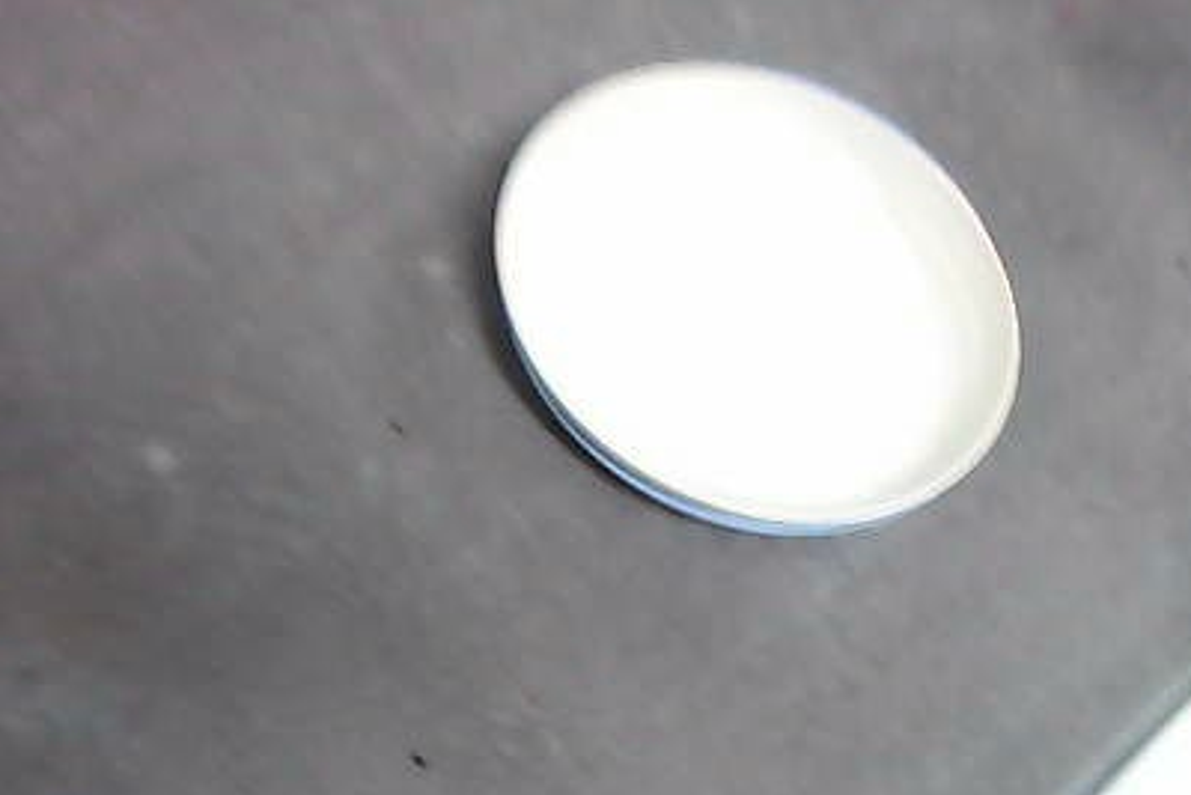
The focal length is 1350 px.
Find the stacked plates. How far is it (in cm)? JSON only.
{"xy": [754, 293], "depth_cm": 52.8}
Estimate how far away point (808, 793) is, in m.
0.470
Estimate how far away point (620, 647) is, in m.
0.474
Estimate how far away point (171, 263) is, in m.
0.491
